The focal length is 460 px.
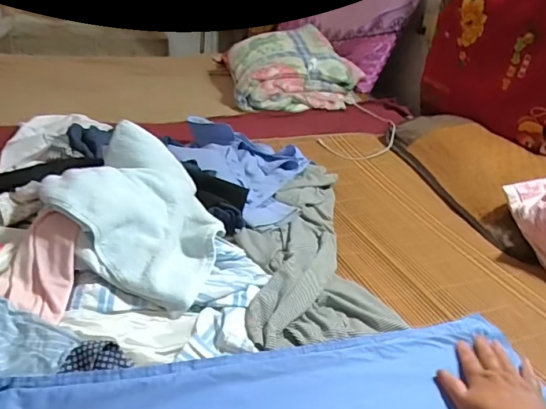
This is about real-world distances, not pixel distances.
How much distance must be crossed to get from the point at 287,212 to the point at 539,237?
0.467 m

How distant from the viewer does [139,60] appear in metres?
1.962

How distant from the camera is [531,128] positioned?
46.58 inches

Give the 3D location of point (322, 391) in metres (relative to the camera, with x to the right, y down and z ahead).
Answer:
(0.059, 0.222, 0.539)

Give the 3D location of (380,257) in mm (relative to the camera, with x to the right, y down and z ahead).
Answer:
(198, 97, 834)

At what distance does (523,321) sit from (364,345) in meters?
0.271

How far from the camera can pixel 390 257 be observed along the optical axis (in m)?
0.837

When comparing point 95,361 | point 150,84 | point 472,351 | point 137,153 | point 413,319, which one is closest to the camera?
point 95,361

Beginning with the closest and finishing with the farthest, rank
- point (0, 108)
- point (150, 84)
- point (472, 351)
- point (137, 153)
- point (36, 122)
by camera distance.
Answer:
point (472, 351) → point (137, 153) → point (36, 122) → point (0, 108) → point (150, 84)

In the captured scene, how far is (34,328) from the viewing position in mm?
544

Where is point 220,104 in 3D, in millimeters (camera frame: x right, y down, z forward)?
(-176, -338, 1548)

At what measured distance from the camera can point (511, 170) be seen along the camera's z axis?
1060 millimetres

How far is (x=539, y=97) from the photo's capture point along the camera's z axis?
3.819ft

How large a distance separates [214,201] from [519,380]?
0.549m

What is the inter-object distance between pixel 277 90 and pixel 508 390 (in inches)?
45.77

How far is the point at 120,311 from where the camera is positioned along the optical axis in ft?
1.996

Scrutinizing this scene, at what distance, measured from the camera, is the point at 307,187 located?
40.82 inches

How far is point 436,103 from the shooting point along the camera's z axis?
57.83 inches

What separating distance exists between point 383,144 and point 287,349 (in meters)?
0.847

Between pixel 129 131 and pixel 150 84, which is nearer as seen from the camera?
pixel 129 131

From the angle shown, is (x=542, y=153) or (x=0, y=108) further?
(x=0, y=108)

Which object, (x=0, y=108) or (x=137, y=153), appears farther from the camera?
(x=0, y=108)

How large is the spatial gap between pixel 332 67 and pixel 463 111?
453mm
